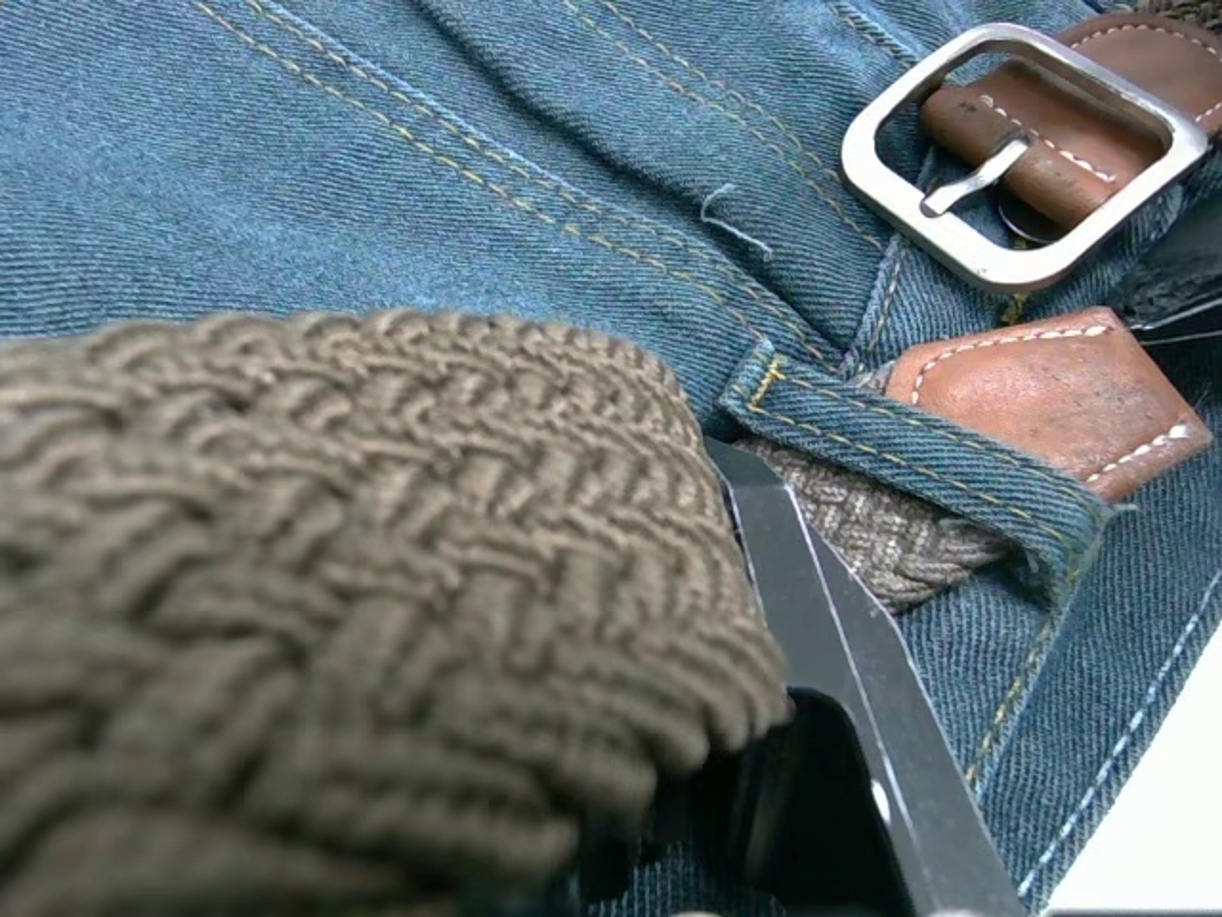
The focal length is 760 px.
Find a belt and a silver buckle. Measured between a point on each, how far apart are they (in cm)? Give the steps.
Belt: at (1083, 125), depth: about 11.4 cm
Silver buckle: at (919, 214), depth: about 11.3 cm
Offset across the image: about 2.9 cm
Depth offset = 11.4 - 11.3 = 0.1 cm
Straight-line distance = sqrt(offset across the image^2 + depth offset^2) = sqrt(2.9^2 + 0.1^2) = 2.9 cm
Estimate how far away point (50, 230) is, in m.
0.09
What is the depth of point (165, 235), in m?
0.10
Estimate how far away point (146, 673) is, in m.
0.04
